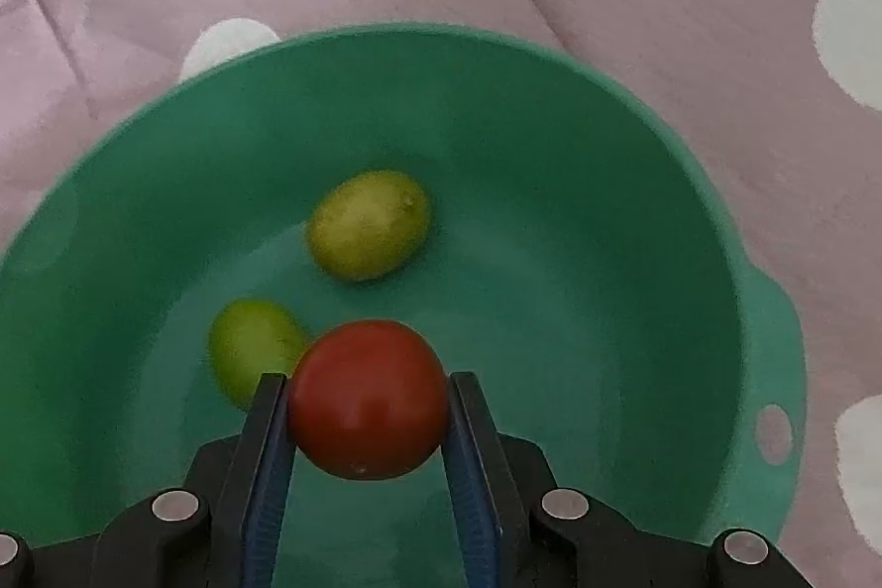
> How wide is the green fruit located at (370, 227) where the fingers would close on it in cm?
4.4 centimetres
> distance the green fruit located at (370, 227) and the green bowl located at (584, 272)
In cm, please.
7.2 centimetres
